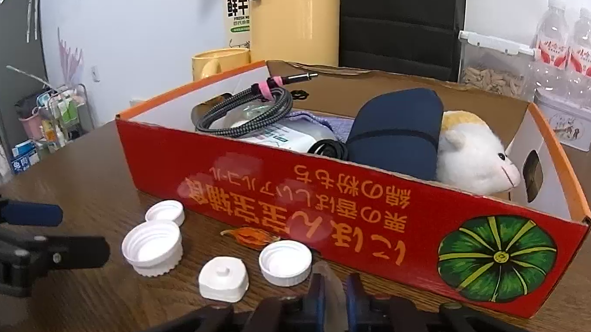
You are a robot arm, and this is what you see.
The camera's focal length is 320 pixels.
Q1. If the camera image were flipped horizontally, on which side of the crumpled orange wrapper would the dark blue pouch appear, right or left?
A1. Left

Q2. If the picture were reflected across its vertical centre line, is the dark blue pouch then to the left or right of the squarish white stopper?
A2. Left

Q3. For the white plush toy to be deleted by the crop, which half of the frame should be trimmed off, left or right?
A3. Right

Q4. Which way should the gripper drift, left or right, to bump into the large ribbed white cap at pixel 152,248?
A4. Left

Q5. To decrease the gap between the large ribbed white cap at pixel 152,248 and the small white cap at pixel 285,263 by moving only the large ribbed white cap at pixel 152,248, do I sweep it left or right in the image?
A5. Right

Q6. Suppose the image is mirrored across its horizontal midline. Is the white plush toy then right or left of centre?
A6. Right

